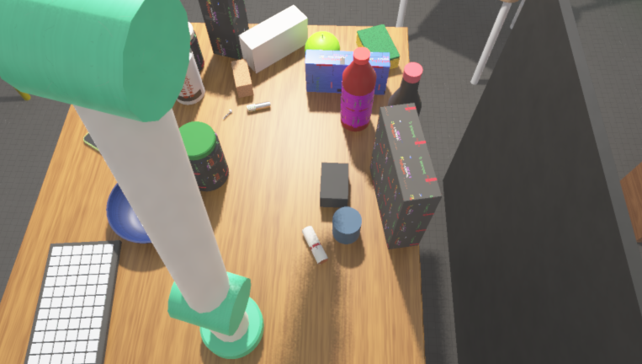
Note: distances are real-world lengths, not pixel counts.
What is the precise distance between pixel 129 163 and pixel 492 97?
1.134m

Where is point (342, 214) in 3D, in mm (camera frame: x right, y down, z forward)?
(39, 58, 878)

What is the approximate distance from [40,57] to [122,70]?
51 millimetres

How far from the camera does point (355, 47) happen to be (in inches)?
44.59

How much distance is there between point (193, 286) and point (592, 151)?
2.127 ft

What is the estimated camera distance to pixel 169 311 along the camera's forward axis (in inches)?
25.03

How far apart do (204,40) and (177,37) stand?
0.895m

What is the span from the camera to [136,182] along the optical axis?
372 mm

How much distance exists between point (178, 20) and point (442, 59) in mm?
1966

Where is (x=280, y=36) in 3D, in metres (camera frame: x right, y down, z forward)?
(-0.088, -0.317, 1.059)

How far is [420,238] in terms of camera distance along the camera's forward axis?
0.875 metres

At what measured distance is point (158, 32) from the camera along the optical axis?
11.14 inches

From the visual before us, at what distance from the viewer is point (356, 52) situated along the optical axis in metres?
0.862

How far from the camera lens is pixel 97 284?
33.75 inches

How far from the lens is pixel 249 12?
89.08 inches

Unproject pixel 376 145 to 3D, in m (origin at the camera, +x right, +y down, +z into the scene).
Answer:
(0.099, -0.066, 0.876)

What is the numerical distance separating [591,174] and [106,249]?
0.842 m

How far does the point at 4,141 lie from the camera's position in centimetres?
193.4
